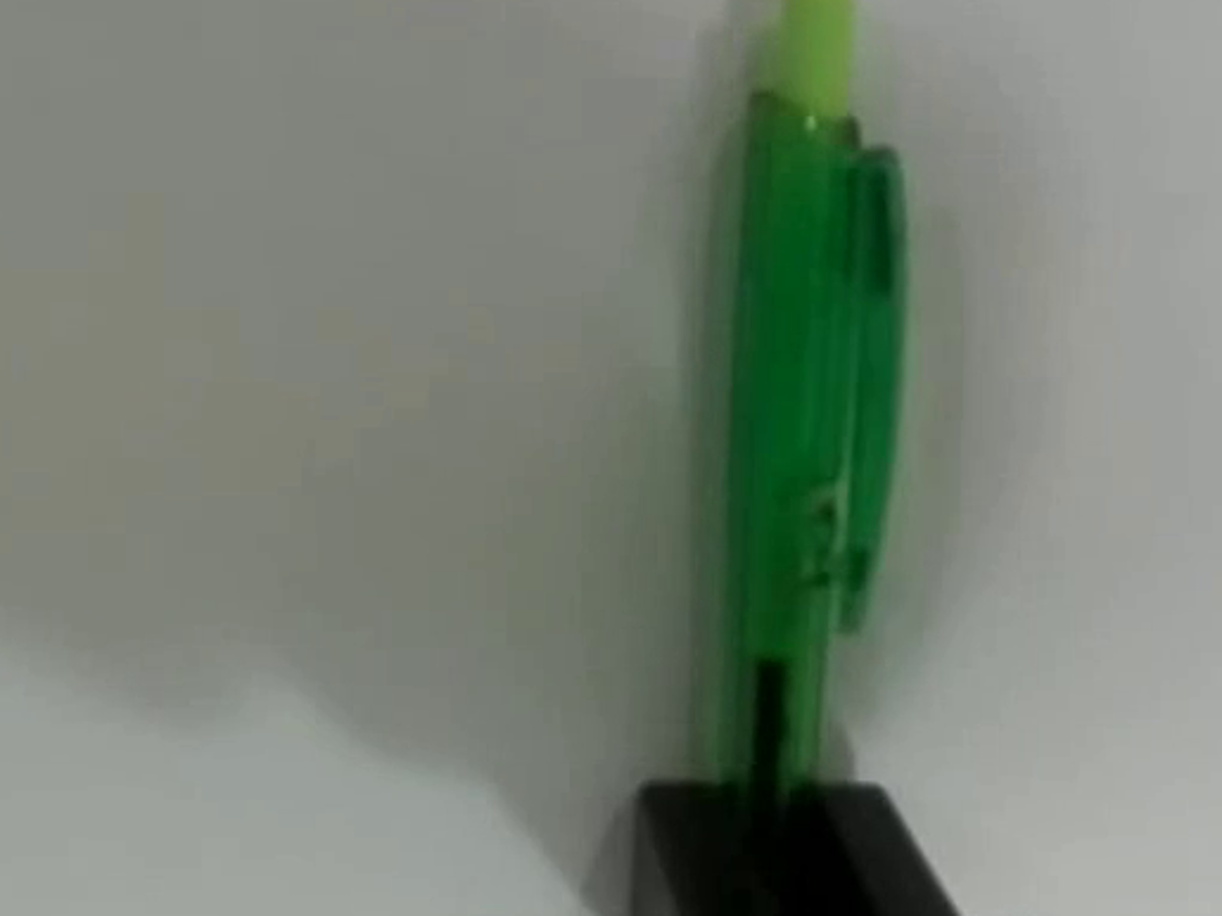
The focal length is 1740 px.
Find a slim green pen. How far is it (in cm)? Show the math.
Pixel: (798, 371)
Endpoints: (732, 390), (898, 399)
Size in pixels = sqrt((898 - 732)^2 + (399 - 390)^2) = 166 px
Physical size: about 1.5 cm
Distance = focal length * physical size / size in pixels = 1740 * 1.5 / 166 = 15.7 cm
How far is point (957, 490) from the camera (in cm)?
16.7
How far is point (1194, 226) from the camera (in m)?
0.160
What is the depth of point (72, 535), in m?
0.164
